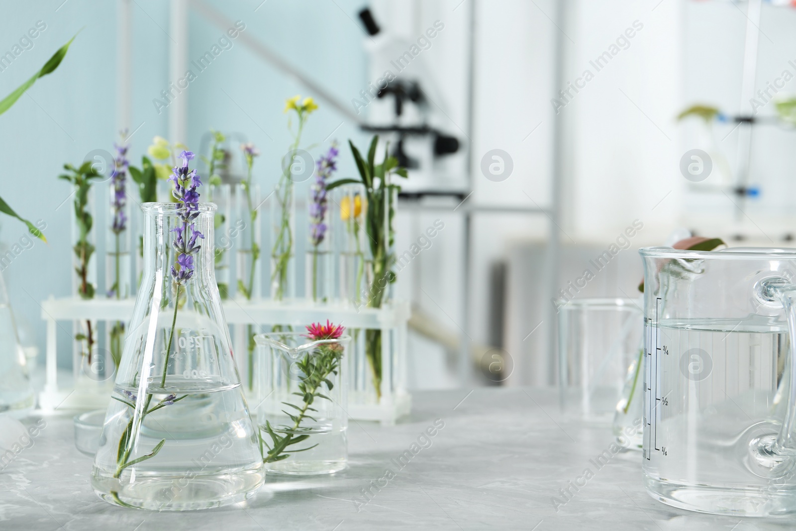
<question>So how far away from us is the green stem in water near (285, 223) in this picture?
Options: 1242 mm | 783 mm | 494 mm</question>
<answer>783 mm</answer>
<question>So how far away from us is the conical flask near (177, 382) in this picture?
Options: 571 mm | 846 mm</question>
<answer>571 mm</answer>
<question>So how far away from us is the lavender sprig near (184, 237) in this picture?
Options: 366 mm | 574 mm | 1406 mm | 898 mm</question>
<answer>574 mm</answer>
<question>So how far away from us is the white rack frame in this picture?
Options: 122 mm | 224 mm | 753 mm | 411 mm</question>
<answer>753 mm</answer>
